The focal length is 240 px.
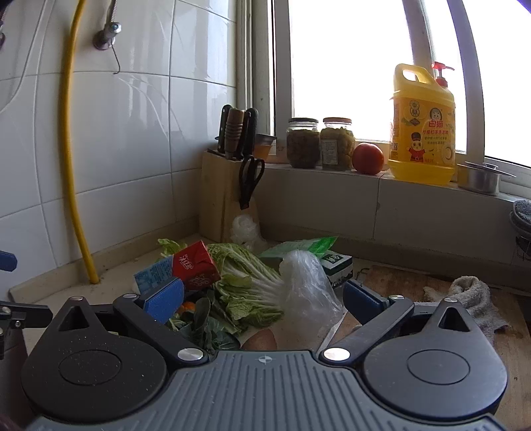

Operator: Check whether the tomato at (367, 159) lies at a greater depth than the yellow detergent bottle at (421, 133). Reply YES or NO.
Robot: YES.
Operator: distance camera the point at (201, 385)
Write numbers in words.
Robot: Five centimetres.
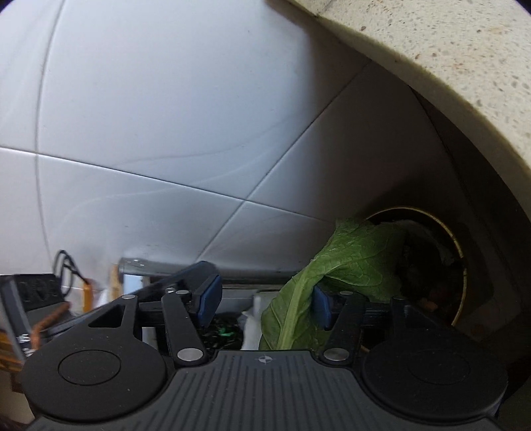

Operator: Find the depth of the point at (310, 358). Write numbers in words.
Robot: Five centimetres.
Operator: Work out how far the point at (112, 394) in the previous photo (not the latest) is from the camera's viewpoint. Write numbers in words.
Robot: Four centimetres.
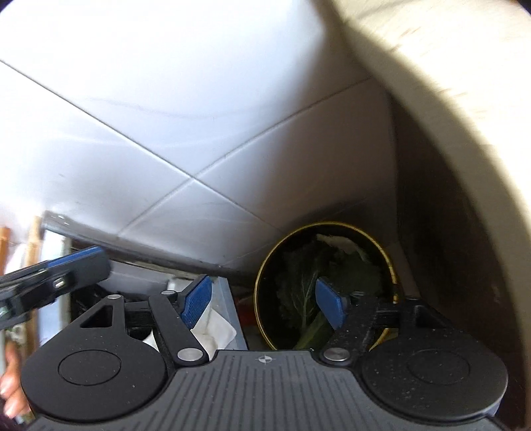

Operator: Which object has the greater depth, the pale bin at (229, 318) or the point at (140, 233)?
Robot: The pale bin at (229, 318).
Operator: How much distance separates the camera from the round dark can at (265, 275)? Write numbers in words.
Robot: Forty centimetres.
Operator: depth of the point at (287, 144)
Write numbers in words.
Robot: Twenty-seven centimetres.
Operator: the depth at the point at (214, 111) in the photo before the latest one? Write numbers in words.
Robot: Twenty-one centimetres.
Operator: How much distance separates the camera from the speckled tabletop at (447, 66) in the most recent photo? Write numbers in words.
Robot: Eight centimetres.
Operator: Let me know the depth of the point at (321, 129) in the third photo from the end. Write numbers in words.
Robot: Fifty centimetres.
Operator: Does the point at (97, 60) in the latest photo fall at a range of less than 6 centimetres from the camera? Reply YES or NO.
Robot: NO.
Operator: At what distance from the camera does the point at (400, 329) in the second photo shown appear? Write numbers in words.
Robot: Six centimetres.
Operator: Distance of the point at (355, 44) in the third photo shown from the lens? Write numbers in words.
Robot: Fifteen centimetres.
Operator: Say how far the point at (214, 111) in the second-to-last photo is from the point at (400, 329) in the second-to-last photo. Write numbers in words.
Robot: Twenty-one centimetres.
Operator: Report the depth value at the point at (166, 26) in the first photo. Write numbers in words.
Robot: Forty-two centimetres.
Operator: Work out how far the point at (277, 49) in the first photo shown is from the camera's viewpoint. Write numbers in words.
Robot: Fifty-six centimetres.
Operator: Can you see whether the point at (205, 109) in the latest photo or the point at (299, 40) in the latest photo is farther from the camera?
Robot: The point at (205, 109) in the latest photo.
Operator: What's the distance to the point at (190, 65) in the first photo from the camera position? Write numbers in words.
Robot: Fifty-two centimetres.
